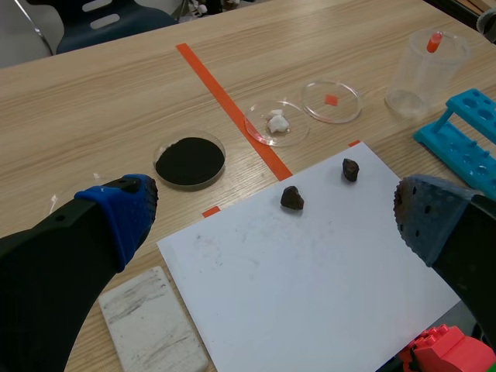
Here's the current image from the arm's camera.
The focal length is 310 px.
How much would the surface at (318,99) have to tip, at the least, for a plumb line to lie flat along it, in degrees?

90

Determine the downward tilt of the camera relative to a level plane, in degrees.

55

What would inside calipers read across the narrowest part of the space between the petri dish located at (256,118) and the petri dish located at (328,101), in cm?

0.9

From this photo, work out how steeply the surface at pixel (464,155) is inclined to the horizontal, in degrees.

3

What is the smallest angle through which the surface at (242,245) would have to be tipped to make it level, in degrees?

1

